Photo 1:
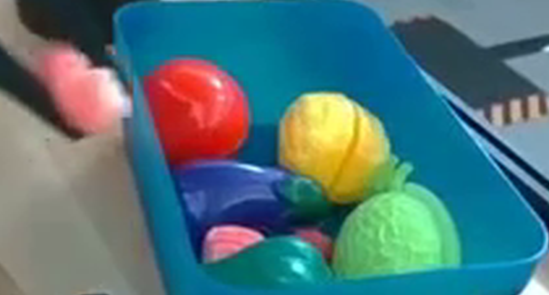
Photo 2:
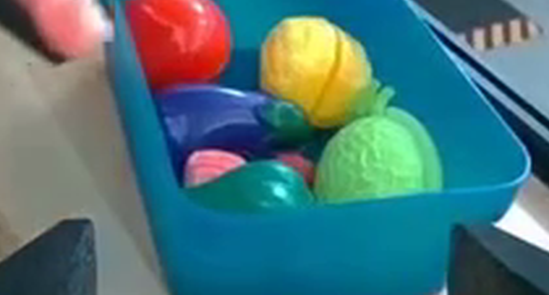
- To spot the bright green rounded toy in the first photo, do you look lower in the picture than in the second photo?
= yes
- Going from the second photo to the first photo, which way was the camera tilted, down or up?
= up
